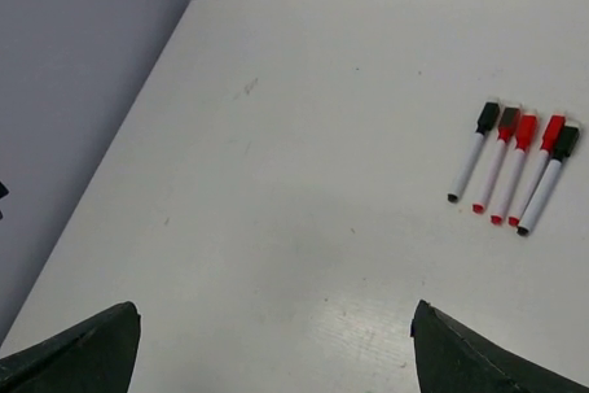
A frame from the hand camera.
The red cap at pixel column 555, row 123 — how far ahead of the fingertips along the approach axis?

29 cm.

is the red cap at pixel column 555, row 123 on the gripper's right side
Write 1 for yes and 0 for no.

1

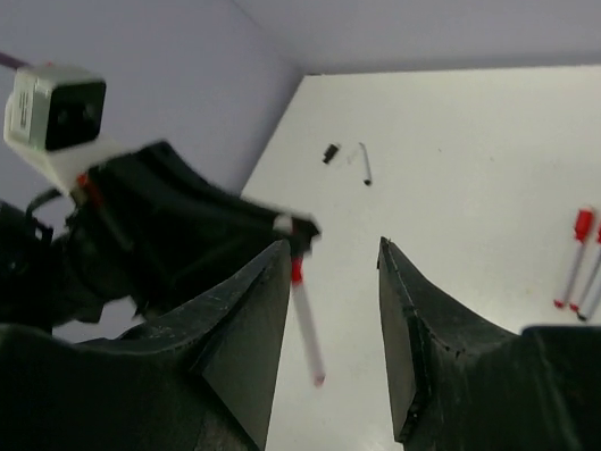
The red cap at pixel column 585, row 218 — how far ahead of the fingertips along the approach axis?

20 cm.

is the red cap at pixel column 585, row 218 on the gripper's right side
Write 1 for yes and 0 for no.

1

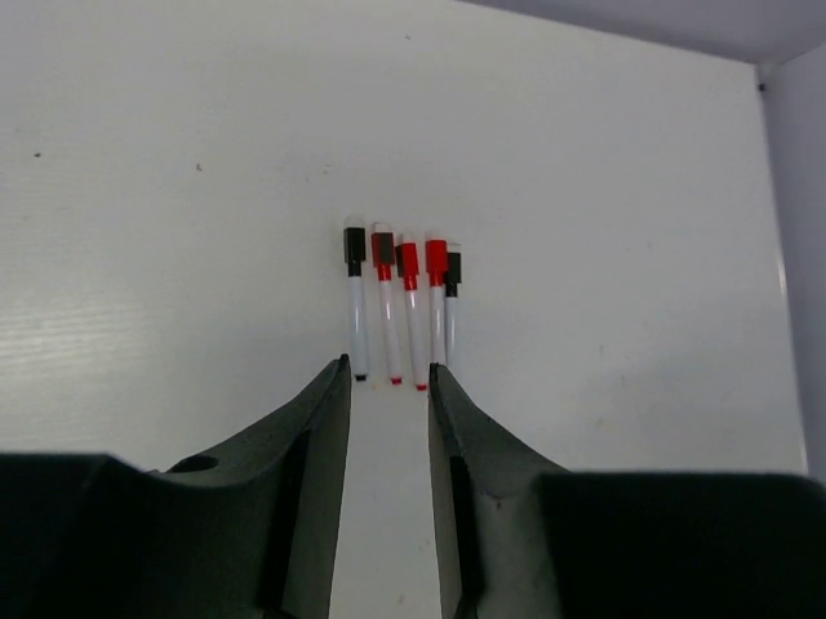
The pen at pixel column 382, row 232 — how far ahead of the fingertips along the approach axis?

19 cm.

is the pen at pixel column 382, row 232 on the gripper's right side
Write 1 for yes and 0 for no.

0

